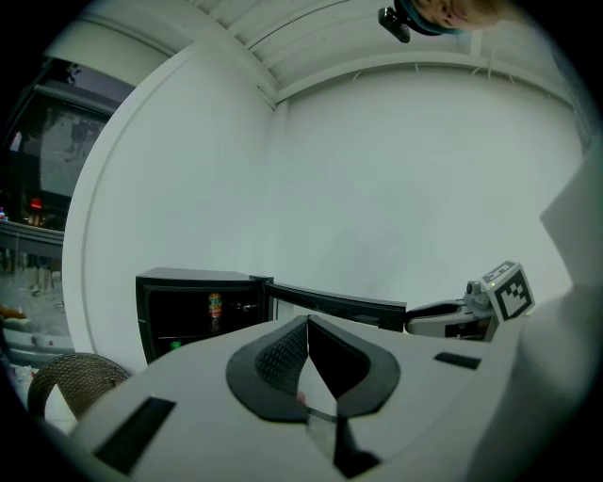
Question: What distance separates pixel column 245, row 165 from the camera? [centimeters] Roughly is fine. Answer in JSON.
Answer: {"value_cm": 90}

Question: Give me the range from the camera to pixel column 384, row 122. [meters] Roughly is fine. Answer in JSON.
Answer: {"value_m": 0.66}

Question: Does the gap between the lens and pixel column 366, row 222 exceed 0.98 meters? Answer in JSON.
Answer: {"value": false}

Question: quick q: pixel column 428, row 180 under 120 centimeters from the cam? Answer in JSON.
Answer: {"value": true}

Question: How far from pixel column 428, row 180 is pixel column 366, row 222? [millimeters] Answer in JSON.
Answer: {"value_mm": 380}

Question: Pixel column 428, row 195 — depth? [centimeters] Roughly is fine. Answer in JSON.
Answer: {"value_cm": 52}

